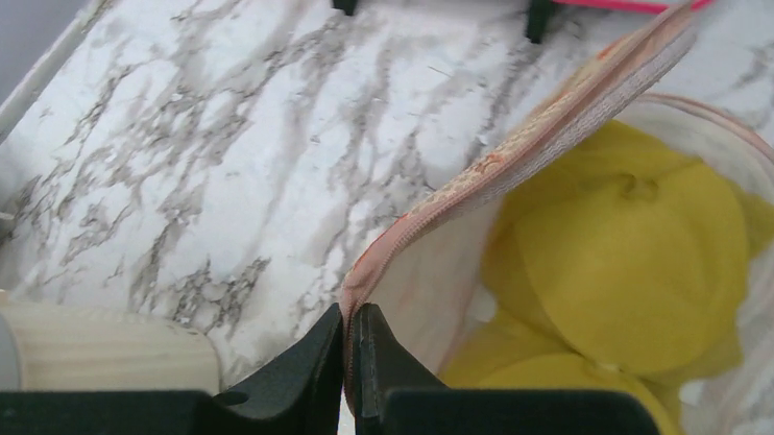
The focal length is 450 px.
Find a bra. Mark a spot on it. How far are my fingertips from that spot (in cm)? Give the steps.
Where the fingertips would meet: at (351, 312), depth ≈ 14.9 cm
Bra: at (626, 261), depth ≈ 25.7 cm
Forward = object depth − fingertip depth = 25.7 − 14.9 = 10.8 cm
Right of the fingertips ≈ 15.2 cm
Down from the fingertips ≈ -1.5 cm
Straight-line distance = √(forward² + right² + down²) = √(10.8² + 15.2² + (-1.5)²) = 18.7 cm
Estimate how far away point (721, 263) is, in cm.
24.3
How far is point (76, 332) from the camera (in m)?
0.25
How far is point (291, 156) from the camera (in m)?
0.37
